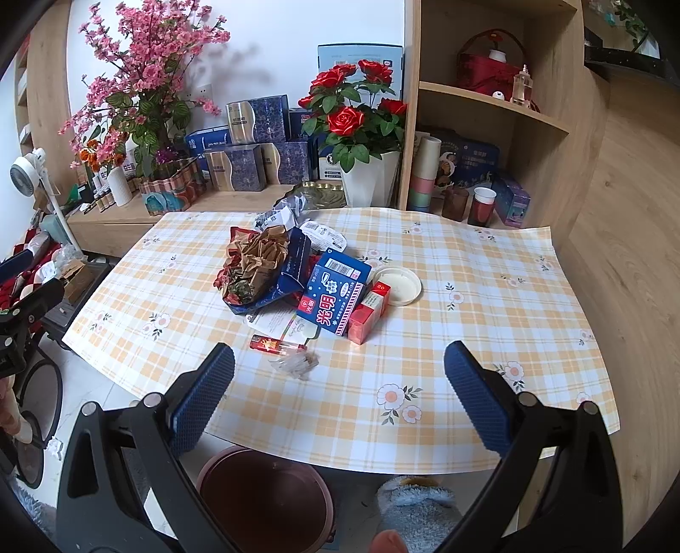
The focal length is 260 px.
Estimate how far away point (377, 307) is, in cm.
38.4
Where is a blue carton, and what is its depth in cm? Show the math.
Position in the image: (338, 277)
Endpoints: (318, 325), (348, 256)
Apparent span = √((348 - 318)² + (325 - 256)²) = 75 px
Real span ≈ 11.4 cm
Distance = focal length × real span / apparent span = 260 × 11.4 / 75 = 39.5 cm
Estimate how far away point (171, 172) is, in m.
0.883
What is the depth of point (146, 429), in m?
0.048
